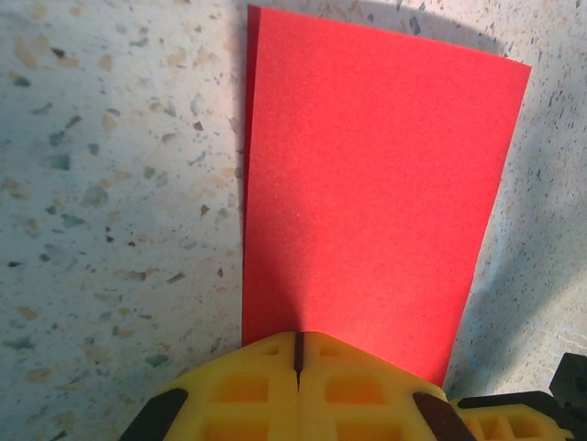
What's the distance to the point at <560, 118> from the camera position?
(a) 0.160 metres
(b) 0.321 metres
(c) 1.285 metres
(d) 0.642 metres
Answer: (a)
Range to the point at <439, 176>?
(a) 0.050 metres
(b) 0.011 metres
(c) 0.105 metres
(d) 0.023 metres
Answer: (c)
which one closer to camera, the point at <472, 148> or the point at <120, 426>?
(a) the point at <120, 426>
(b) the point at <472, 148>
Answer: (a)
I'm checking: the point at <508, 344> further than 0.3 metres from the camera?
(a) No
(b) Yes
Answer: (a)
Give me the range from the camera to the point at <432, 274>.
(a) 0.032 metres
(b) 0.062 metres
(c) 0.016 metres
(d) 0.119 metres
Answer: (d)
